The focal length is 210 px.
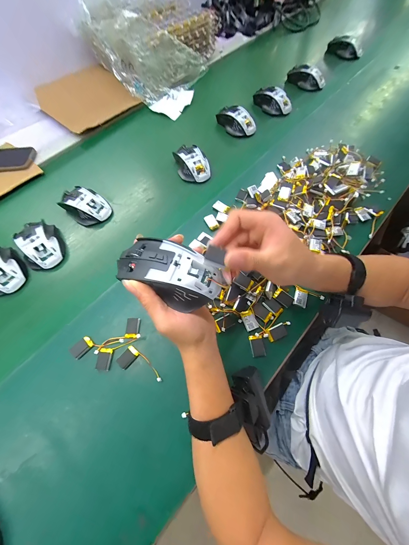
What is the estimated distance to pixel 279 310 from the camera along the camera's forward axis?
1.174ft

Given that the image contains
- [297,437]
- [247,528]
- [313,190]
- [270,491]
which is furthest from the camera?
[270,491]

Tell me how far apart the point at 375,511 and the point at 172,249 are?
1.274 feet

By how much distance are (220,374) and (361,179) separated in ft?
1.688

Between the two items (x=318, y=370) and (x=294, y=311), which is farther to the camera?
(x=318, y=370)

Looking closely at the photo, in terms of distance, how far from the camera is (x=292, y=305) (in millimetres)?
361

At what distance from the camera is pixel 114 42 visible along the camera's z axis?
22.52 inches

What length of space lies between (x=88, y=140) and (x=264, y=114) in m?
0.503

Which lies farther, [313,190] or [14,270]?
[313,190]

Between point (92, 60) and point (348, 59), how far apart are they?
0.899 meters

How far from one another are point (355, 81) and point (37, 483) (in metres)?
1.184

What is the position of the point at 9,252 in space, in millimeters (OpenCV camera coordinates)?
(-379, -40, 415)

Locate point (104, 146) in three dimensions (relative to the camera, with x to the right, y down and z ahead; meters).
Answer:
(-0.289, -0.363, 0.614)

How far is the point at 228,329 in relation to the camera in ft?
1.139

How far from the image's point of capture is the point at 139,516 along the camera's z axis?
261 millimetres

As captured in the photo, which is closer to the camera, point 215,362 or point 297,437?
point 215,362

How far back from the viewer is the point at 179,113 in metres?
0.629

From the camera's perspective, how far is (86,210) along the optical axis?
0.439 metres

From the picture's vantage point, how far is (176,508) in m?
0.263

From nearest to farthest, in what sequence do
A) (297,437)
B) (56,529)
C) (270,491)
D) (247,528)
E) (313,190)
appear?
(247,528)
(56,529)
(297,437)
(313,190)
(270,491)

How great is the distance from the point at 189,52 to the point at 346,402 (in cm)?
95.4

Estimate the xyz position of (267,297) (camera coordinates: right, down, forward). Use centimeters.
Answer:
(10.7, 4.3, 36.2)

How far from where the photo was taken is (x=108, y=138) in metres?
0.605
